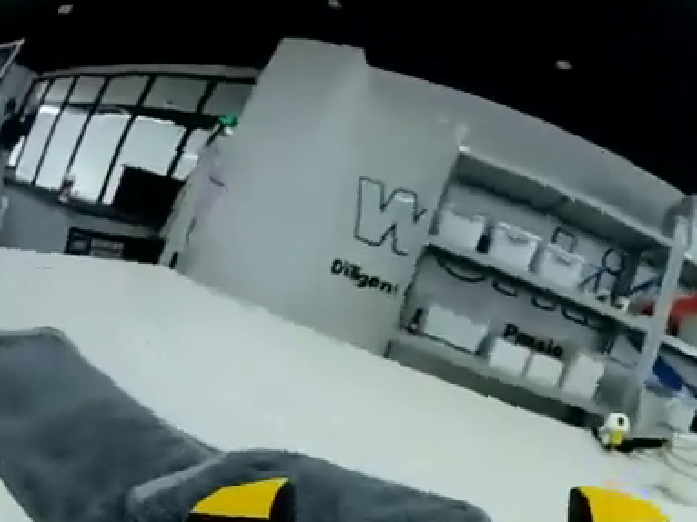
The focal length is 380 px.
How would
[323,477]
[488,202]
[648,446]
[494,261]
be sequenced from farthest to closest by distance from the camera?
[488,202]
[494,261]
[648,446]
[323,477]

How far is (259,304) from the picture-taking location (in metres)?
2.76

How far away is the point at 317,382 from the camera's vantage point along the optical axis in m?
0.61

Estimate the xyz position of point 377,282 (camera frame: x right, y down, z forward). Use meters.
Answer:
(0.203, 0.152, 2.678)

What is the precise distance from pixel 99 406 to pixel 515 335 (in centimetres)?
260.1

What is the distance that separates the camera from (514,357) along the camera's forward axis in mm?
2103

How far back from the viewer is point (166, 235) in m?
2.44

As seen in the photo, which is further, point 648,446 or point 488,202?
point 488,202

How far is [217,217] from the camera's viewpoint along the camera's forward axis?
2793mm

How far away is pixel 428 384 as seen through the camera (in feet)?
2.81

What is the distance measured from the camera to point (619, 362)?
205.7cm

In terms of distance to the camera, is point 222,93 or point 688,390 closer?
point 688,390

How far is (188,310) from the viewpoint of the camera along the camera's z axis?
757 millimetres

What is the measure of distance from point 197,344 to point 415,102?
2678mm

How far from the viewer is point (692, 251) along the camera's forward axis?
1.72 m

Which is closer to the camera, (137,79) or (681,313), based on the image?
(681,313)

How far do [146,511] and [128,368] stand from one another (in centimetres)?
30.5

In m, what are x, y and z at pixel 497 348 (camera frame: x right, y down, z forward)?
(0.883, 0.515, 2.124)

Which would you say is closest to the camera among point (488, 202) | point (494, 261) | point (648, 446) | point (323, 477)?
point (323, 477)

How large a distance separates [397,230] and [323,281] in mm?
636

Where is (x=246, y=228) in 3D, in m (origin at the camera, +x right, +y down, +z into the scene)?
(-0.753, -0.251, 2.766)

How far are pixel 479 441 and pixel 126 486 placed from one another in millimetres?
529

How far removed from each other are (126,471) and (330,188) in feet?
8.80
